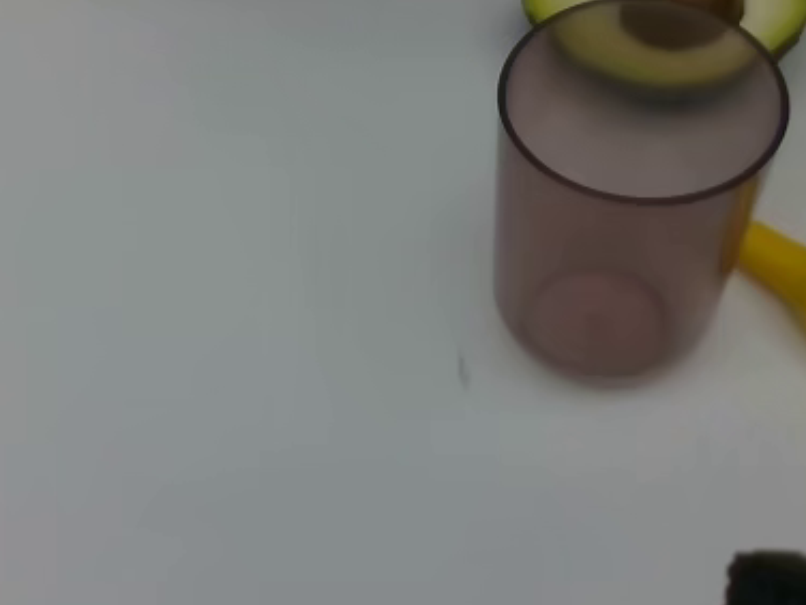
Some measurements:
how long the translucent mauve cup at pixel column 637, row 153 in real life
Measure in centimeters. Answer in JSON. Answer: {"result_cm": 10.2}
